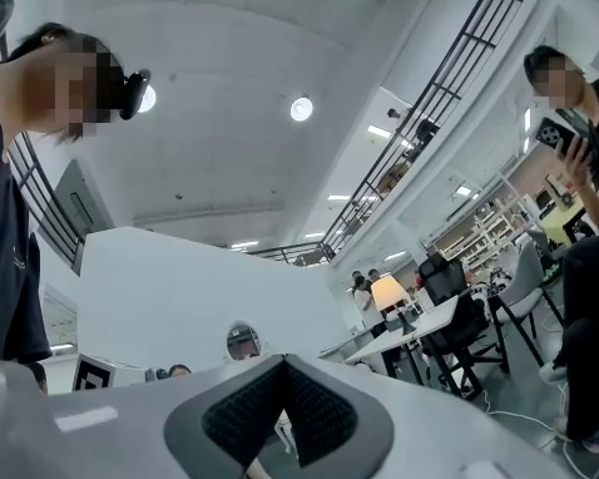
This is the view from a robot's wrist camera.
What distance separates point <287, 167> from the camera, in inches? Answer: 227.4 in
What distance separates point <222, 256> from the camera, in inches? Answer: 115.6 in
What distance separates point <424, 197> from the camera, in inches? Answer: 144.5 in
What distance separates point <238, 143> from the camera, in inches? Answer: 184.5 in
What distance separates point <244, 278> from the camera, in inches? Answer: 112.6 in
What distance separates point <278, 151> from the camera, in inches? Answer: 207.5 in
